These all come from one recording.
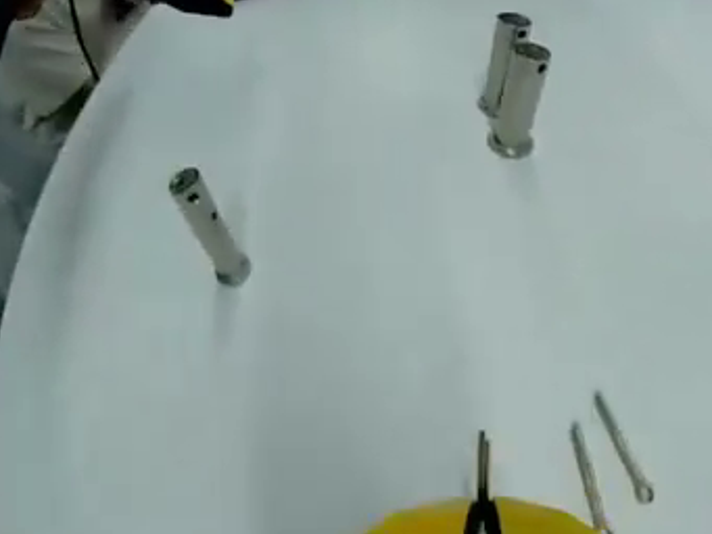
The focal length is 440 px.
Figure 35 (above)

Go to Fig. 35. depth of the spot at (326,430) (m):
0.166
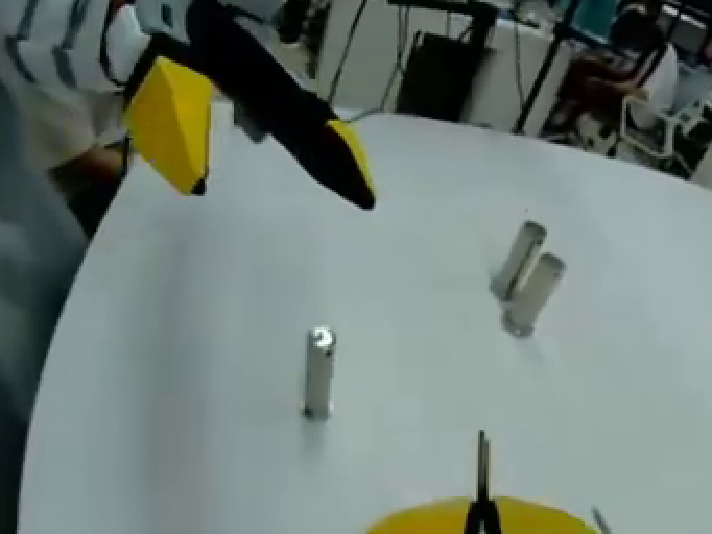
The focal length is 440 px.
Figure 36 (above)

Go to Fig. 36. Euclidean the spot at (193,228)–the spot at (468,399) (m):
0.247
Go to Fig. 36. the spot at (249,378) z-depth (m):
0.251
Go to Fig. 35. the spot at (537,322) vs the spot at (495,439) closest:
spot at (495,439)
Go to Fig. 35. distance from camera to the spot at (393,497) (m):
0.149
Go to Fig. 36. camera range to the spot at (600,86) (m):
1.859
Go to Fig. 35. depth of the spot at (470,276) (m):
0.195
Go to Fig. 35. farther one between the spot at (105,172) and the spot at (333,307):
spot at (105,172)
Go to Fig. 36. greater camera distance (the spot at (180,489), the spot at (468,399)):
spot at (468,399)
